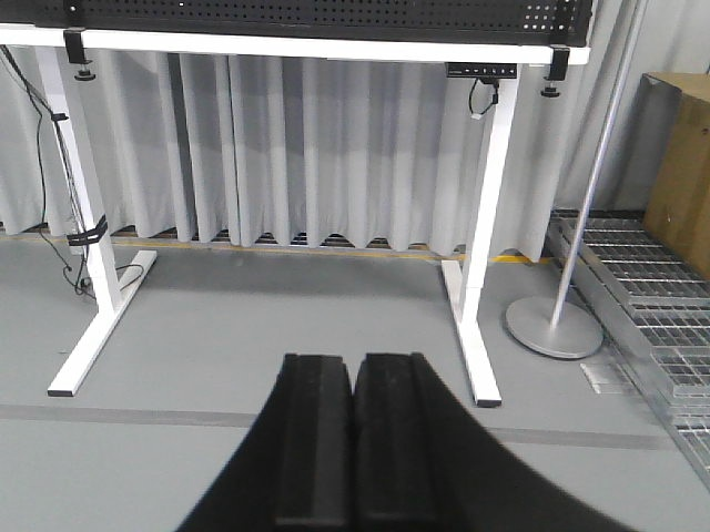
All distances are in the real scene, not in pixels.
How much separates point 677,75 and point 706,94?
25.3cm

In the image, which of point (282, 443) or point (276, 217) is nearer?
point (282, 443)

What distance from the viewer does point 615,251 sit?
5.847ft

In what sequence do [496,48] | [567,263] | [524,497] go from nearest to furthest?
[524,497] → [496,48] → [567,263]

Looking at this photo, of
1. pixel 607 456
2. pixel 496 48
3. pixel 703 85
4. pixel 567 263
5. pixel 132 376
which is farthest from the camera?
pixel 703 85

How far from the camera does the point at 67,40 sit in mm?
976

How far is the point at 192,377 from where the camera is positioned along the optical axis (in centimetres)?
143.8

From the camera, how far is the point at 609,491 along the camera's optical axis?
1.19 metres

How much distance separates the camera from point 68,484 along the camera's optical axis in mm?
1153

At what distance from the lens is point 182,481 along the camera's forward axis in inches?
45.96

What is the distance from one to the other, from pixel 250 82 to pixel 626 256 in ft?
4.31

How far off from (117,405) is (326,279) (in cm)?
76.8

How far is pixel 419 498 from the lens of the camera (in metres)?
0.08

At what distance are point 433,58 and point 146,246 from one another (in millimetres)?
1403

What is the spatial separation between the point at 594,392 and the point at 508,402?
241 millimetres

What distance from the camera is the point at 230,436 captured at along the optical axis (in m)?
1.28

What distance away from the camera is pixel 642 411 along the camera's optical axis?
4.578ft

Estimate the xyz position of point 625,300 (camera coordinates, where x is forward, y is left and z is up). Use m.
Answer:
(1.526, -0.750, -0.148)

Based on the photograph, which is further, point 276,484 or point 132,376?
point 132,376

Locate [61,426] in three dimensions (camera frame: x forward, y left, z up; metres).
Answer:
(1.288, 0.681, -0.417)

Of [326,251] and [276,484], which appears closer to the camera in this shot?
[276,484]

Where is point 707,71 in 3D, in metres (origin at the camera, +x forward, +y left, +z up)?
(1.858, -1.190, 0.595)

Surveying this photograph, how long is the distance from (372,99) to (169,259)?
0.90 meters
